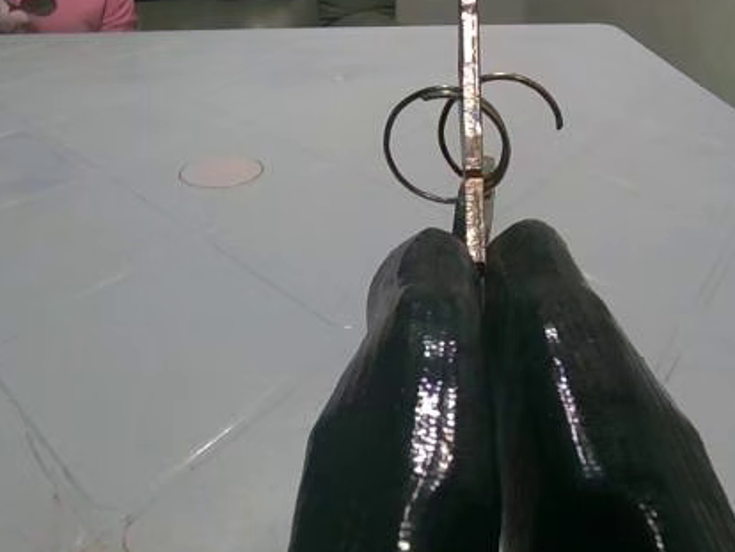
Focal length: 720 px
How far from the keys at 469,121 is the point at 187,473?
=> Approximately 5.8 in.
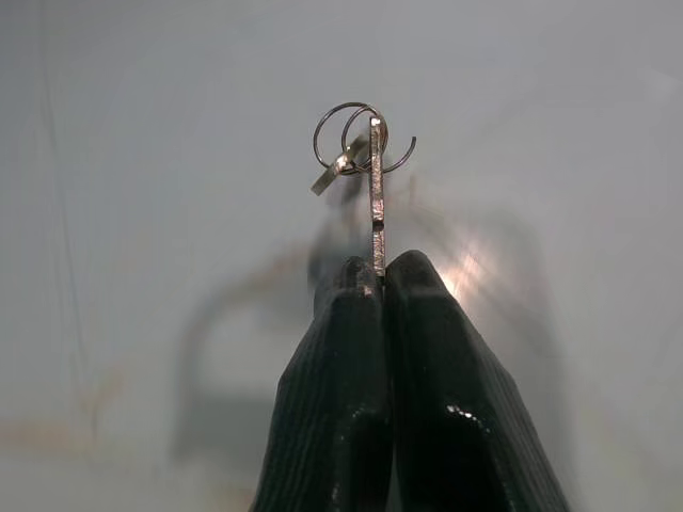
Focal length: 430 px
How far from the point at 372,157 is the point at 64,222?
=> Approximately 4.1 in.
